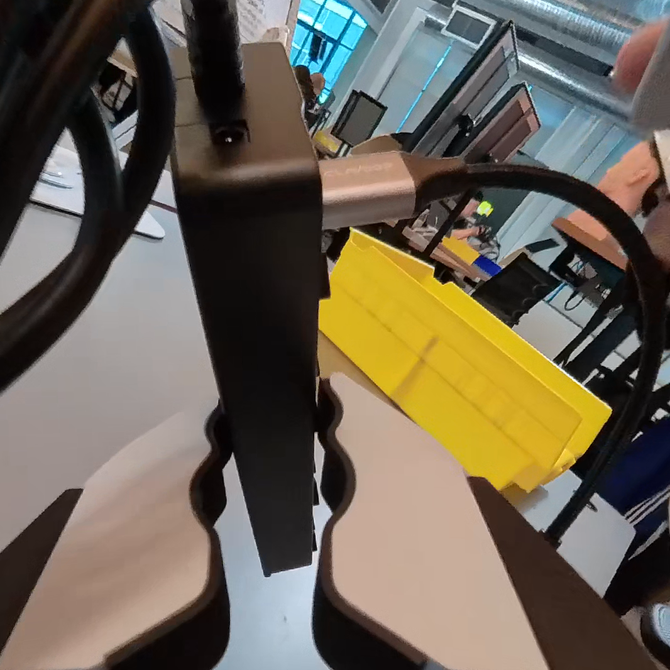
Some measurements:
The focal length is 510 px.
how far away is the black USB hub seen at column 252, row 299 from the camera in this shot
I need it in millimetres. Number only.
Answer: 85
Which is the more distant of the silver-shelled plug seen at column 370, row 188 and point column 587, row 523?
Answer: point column 587, row 523
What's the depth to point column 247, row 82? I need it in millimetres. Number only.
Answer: 87
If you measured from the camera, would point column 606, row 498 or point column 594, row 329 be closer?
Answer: point column 606, row 498
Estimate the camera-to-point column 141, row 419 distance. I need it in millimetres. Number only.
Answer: 254
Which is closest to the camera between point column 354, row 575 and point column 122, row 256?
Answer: point column 354, row 575
